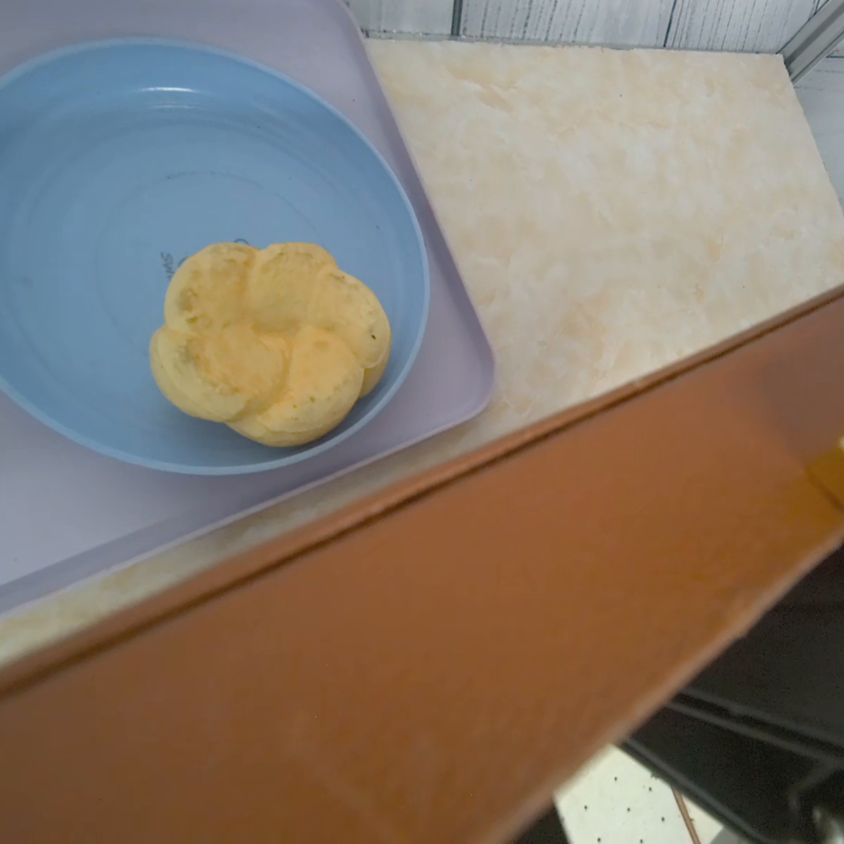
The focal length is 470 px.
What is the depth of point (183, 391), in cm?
18.7
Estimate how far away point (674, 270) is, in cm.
37.7
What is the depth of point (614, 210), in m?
0.361
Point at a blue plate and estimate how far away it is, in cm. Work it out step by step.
Pixel: (129, 153)
Edges: (93, 448), (261, 66)
Apparent size = sqrt((261 - 93)^2 + (448 - 66)^2) = 417 px
Real size ≈ 19.0 cm
Distance from the camera = focal length * real size / apparent size = 470 * 19.0 / 417 = 21.4 cm
